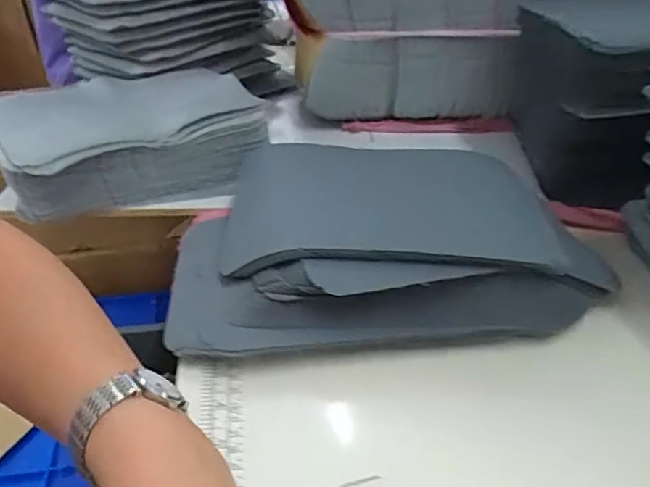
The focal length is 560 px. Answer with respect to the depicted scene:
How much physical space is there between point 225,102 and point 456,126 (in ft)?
0.90

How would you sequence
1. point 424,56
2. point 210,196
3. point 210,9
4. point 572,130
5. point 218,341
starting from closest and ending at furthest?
point 218,341 → point 572,130 → point 210,196 → point 424,56 → point 210,9

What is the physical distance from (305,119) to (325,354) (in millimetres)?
386

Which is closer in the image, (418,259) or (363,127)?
(418,259)

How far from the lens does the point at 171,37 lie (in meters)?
0.64

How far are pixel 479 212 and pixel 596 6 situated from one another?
0.24 meters

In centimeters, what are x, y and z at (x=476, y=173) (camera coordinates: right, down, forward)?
(13.0, -6.0, 48.4)

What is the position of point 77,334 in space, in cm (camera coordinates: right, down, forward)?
(-11.3, 4.2, 25.4)

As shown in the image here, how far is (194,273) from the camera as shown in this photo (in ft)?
1.31

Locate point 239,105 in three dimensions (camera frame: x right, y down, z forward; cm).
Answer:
(-8.1, -13.1, 52.7)

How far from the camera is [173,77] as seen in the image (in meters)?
0.61

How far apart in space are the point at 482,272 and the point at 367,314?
76 millimetres

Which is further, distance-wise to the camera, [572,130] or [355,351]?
[572,130]

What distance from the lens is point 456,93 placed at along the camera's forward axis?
623mm

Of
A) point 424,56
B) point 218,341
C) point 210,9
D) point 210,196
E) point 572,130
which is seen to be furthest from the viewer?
point 210,9

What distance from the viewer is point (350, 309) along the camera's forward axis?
345 mm

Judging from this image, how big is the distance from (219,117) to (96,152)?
0.372 feet

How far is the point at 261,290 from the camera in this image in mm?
354

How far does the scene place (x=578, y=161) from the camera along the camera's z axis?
1.656 ft

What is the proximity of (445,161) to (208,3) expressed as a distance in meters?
0.37

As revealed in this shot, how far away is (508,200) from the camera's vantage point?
19.42 inches

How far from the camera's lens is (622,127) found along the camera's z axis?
1.488 ft

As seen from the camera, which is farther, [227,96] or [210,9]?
[210,9]
